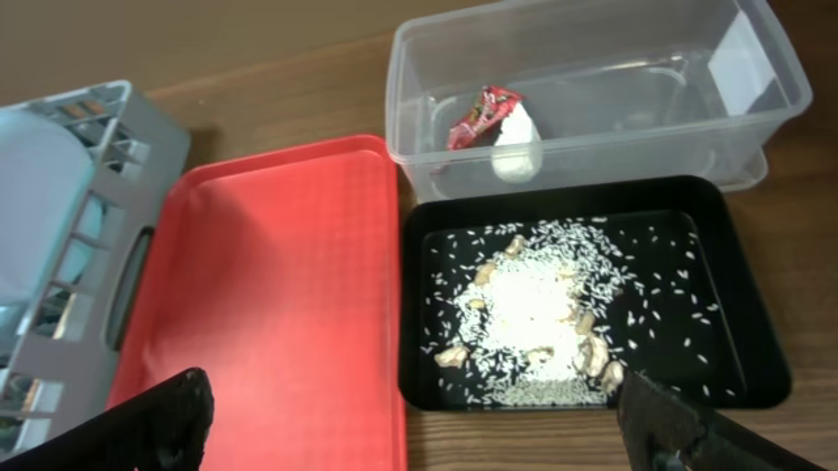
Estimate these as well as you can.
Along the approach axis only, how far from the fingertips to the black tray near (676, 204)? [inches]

11.3 in

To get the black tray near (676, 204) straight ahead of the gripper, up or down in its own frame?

down

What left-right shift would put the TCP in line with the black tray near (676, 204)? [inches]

right by 9.2 in

